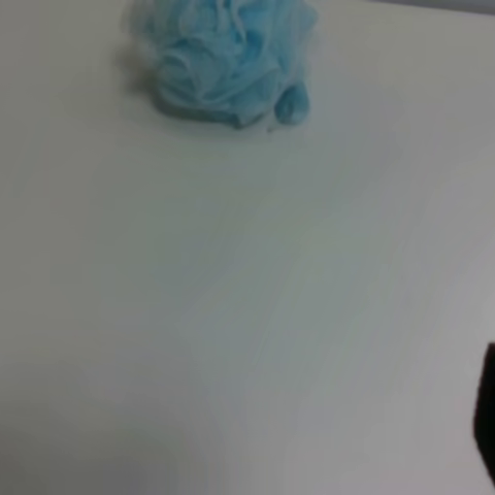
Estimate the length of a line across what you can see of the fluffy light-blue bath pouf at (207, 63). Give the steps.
True size: about 12.1 cm
Opposite edges: (152, 63), (303, 63)
Apparent size = 303 - 152 = 151 px
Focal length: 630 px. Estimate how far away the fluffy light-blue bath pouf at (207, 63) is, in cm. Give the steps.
Depth = focal length * true size / apparent size = 630 * 12.1 / 151 = 50.5 cm
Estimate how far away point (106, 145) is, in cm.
51.9
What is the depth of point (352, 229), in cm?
46.4
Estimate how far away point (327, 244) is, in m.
0.46
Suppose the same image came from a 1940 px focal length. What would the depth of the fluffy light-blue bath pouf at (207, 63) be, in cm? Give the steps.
Depth = focal length * true size / apparent size = 1940 * 12.1 / 151 = 155.5 cm
